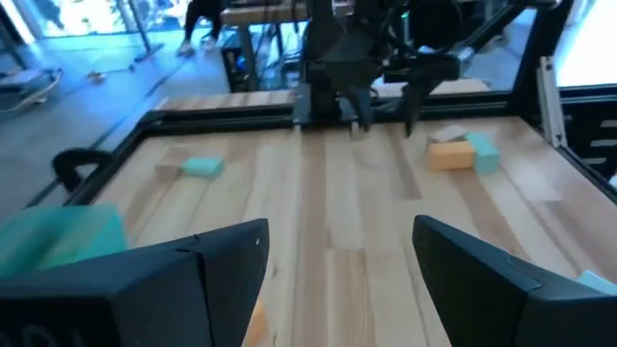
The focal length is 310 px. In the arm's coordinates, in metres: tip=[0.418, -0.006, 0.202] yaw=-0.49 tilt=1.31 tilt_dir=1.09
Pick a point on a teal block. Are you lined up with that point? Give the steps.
Teal block: pixel (487, 152)
Going straight down, the gripper lands: below the picture
Offset right in the picture: about 0.234 m
Offset up in the picture: about 0.309 m
Picture right, in the arm's axes = (cos(yaw), sin(yaw)) = (cos(-0.49), sin(-0.49)) = (0.882, -0.471)
Picture up, in the arm's axes = (-sin(yaw), cos(yaw)) = (0.471, 0.882)
Move = offset right * picture right + offset up * picture up = 0.234 * (0.882, -0.471) + 0.309 * (0.471, 0.882) = (0.352, 0.162) m
Target = tip + move = (0.418, -0.006) + (0.352, 0.162) = (0.770, 0.156) m
Length of the move = sqrt(0.352^2 + 0.162^2) = 0.387 m
Lined up (within 0.02 m)? 0.387 >= 0.02, so no
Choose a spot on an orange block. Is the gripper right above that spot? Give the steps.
Orange block: pixel (450, 154)
Going straight down, the gripper lands: below the picture
Offset right in the picture: about 0.184 m
Offset up in the picture: about 0.317 m
Picture right, in the arm's axes = (cos(yaw), sin(yaw)) = (cos(-0.49), sin(-0.49)) = (0.882, -0.471)
Picture up, in the arm's axes = (-sin(yaw), cos(yaw)) = (0.471, 0.882)
Move = offset right * picture right + offset up * picture up = 0.184 * (0.882, -0.471) + 0.317 * (0.471, 0.882) = (0.312, 0.193) m
Target = tip + move = (0.418, -0.006) + (0.312, 0.193) = (0.730, 0.187) m
Length of the move = sqrt(0.312^2 + 0.193^2) = 0.367 m
Lined up (within 0.02 m)? 0.367 >= 0.02, so no
